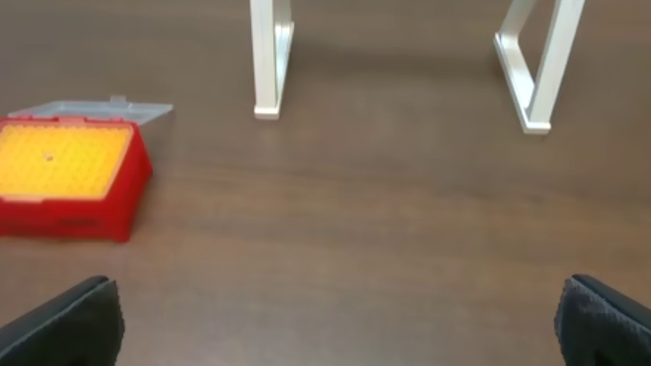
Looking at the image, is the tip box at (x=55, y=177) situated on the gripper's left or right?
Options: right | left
left
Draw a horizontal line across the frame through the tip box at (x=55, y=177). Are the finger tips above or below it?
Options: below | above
below
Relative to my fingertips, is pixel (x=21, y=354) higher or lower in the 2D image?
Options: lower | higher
lower
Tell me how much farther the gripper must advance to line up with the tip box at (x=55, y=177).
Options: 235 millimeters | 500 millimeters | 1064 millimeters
235 millimeters
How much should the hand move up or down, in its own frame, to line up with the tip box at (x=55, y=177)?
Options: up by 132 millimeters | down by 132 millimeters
down by 132 millimeters
